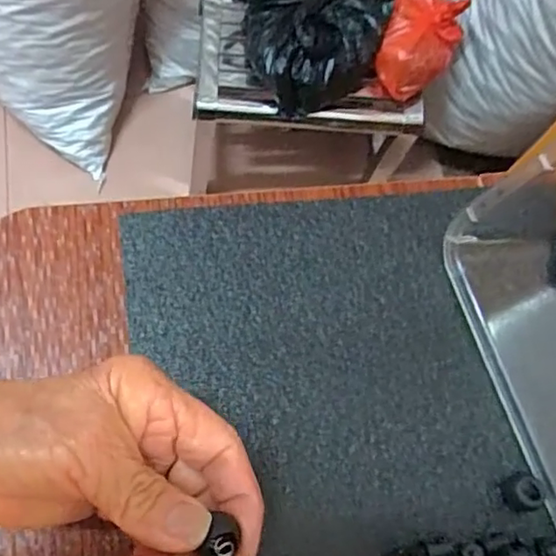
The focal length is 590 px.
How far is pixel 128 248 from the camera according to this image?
0.307 meters

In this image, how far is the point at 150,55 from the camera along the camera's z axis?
97.0 centimetres

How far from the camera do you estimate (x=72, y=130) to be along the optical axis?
881mm

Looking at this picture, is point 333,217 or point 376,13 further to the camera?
point 376,13

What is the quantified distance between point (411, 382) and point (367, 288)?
0.177ft

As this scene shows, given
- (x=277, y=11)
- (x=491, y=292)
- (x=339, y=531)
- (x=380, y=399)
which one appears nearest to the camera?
(x=339, y=531)

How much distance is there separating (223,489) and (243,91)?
2.124ft

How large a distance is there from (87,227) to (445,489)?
0.751 feet

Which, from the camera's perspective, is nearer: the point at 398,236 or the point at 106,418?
the point at 106,418

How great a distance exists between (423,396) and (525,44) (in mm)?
588

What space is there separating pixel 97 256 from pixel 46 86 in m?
0.612

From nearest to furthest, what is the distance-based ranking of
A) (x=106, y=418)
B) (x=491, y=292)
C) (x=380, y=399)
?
(x=106, y=418) < (x=380, y=399) < (x=491, y=292)

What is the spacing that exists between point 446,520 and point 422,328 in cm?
9.7

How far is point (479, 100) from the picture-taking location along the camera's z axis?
88.4 cm

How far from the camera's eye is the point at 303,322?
1.014ft

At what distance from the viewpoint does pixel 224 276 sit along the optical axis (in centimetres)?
30.9

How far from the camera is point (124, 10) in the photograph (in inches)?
32.20

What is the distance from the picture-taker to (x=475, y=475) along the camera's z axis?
29.8cm

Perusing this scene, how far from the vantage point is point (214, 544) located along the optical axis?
0.630ft

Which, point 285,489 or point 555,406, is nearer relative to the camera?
point 285,489

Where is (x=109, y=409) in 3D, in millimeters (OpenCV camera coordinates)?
(-60, 47, 198)

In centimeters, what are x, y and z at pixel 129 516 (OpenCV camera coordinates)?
(-5.1, 8.3, 19.0)

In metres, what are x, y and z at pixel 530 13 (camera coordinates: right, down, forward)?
(0.265, -0.279, 0.726)
